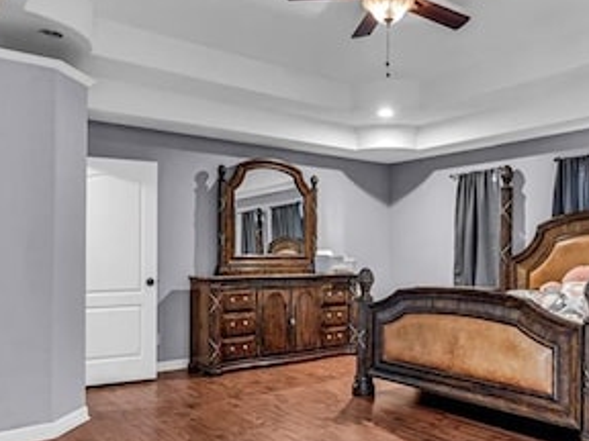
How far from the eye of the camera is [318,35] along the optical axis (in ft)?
16.5

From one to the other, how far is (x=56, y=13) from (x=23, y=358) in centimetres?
219

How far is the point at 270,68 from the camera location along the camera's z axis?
591cm

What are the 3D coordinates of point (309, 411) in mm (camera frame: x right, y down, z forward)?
(135, 1468, 4461)

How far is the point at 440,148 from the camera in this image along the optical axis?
6.82 metres

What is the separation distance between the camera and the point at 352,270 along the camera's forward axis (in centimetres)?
723

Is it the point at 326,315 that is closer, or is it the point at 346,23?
the point at 346,23

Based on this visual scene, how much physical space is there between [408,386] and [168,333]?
8.54 ft

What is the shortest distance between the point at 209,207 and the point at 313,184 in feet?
4.29

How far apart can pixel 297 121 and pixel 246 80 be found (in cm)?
102

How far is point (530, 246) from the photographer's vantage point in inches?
235

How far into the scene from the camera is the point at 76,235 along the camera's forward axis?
14.1 feet

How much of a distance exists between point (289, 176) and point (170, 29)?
246 centimetres

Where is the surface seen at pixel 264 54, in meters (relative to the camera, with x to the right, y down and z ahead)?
(-0.24, -1.53, 5.54)

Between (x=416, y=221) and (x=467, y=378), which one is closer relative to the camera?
(x=467, y=378)

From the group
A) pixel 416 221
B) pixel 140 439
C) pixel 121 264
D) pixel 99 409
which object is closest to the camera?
pixel 140 439

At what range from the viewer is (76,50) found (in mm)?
4389

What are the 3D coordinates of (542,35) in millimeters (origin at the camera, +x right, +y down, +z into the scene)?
(2110, -1559, 4821)

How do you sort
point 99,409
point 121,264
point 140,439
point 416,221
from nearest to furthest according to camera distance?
point 140,439
point 99,409
point 121,264
point 416,221

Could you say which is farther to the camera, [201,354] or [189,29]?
[201,354]

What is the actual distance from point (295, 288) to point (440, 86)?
8.93 ft

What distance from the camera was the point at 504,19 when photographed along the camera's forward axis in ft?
14.7

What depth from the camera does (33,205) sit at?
401 cm
